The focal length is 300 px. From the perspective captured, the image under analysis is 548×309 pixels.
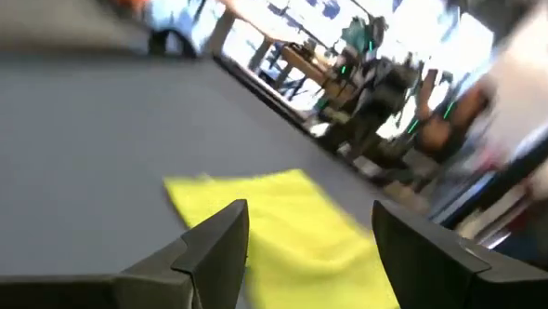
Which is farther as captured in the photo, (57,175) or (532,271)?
(57,175)

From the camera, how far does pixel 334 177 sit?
0.663m

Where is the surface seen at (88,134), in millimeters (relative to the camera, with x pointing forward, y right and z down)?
(311, -189, -20)

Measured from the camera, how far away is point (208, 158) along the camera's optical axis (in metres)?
0.409

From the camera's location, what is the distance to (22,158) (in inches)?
9.53

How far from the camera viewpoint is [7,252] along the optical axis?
0.184 meters

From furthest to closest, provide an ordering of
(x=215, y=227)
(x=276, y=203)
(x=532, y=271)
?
1. (x=276, y=203)
2. (x=215, y=227)
3. (x=532, y=271)

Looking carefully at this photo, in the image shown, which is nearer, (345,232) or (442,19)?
(345,232)

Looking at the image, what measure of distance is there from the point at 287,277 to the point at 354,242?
0.196m

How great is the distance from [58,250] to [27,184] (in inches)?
2.48

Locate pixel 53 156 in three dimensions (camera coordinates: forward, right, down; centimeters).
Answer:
(26.1, -18.9, 0.2)

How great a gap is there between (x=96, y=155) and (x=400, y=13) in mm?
2986

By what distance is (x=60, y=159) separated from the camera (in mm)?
264

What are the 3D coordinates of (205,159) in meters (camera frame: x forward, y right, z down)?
(0.406, -0.091, 0.007)

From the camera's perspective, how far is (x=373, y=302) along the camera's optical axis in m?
0.370

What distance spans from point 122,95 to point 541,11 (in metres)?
3.227

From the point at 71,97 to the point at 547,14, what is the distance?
129.90 inches

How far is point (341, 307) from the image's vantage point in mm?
326

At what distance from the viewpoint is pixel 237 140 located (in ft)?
1.688

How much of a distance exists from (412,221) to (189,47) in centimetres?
72.7

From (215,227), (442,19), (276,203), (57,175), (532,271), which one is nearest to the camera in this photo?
(532,271)

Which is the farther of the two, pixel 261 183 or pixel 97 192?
pixel 261 183

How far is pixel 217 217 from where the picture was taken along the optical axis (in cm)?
8.9
